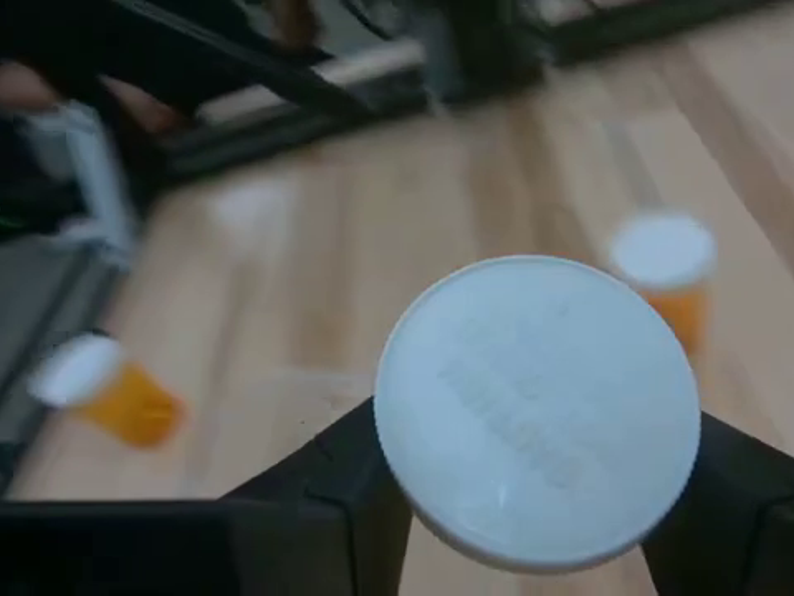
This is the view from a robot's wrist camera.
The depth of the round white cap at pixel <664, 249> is 240 millimeters.
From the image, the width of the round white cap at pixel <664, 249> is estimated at 44 millimeters.
